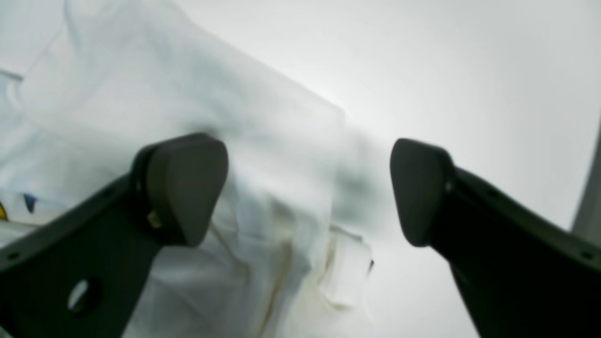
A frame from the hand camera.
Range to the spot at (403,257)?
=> 223 mm
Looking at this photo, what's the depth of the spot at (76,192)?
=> 167 mm
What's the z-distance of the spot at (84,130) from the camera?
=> 160 mm
